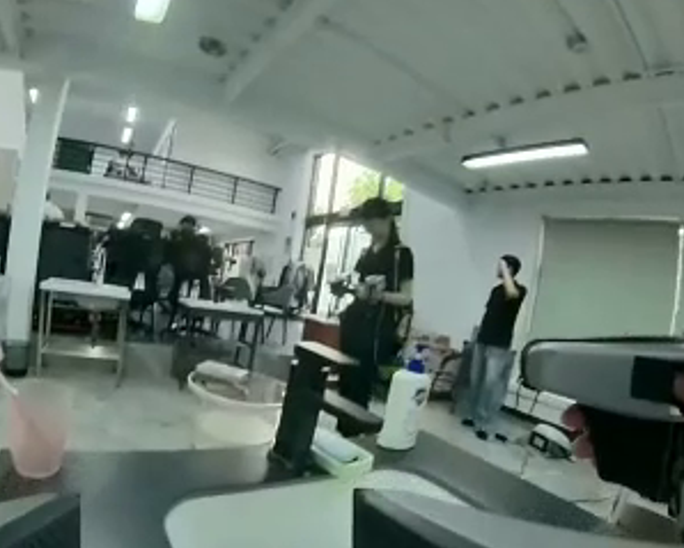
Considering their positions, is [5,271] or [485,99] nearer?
[5,271]

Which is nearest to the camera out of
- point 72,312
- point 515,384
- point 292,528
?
point 292,528

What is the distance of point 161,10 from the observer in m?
1.740

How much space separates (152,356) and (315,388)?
3185mm

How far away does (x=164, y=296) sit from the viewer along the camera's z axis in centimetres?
341.9

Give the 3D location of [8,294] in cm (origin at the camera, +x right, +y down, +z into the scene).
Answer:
(-272.2, 8.0, 202.4)

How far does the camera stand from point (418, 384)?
0.664m

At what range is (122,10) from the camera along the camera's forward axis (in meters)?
2.073

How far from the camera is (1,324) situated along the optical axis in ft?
6.261

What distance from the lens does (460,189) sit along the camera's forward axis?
18.600 feet

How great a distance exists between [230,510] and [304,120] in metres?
4.121

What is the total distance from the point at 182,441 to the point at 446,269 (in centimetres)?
485.7

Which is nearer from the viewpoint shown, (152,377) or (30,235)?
(30,235)

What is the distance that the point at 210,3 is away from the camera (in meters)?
2.175

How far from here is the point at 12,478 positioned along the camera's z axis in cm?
22.9

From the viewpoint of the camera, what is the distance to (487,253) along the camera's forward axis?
17.841 ft

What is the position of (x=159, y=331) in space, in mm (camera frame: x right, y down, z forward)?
(-2019, 622, 3489)

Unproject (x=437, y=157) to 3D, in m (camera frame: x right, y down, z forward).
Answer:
(1.280, -1.530, 4.743)

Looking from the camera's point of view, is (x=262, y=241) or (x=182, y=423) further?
(x=262, y=241)

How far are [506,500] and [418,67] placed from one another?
3225 mm

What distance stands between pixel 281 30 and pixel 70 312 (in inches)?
123.13

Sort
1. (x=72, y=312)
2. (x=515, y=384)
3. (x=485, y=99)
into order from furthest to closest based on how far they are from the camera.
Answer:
(x=515, y=384) → (x=485, y=99) → (x=72, y=312)

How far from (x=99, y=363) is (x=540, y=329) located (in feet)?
18.465
